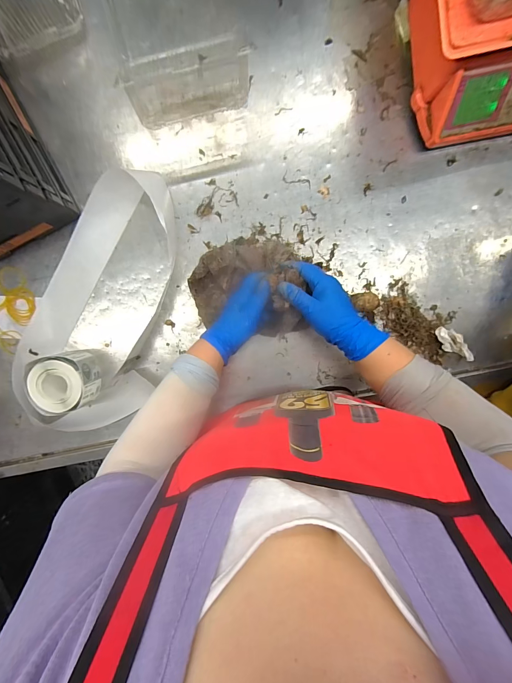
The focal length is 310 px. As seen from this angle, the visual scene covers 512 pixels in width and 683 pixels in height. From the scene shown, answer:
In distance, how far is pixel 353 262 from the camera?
1.695 feet

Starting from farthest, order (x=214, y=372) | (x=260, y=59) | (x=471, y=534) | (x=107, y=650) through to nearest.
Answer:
1. (x=260, y=59)
2. (x=214, y=372)
3. (x=471, y=534)
4. (x=107, y=650)

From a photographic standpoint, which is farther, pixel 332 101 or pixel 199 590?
pixel 332 101

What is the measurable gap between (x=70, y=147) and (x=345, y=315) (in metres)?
0.482

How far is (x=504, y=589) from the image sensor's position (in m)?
0.153

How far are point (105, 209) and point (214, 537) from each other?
1.593 feet

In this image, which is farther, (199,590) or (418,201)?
(418,201)

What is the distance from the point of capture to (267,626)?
0.147 metres

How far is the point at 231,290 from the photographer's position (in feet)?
1.603

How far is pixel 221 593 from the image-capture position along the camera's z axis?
6.28 inches

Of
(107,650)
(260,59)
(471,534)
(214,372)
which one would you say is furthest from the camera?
(260,59)

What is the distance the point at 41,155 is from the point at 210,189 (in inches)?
9.56

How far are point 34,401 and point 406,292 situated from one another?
61.2cm

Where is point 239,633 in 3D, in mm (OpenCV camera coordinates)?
(-8, 148, 145)

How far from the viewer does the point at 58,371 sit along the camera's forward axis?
0.461m

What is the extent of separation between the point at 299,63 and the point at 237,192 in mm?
198

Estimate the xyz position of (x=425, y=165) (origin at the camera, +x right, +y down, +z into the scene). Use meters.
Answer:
(0.257, -0.266, 0.506)

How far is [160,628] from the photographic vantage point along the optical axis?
0.488ft

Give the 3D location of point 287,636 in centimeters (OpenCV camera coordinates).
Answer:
(1.6, 14.7, 14.4)

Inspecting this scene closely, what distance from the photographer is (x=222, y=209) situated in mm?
504

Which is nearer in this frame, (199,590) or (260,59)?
(199,590)

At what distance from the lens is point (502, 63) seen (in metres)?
0.418

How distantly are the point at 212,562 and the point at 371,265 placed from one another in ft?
1.558
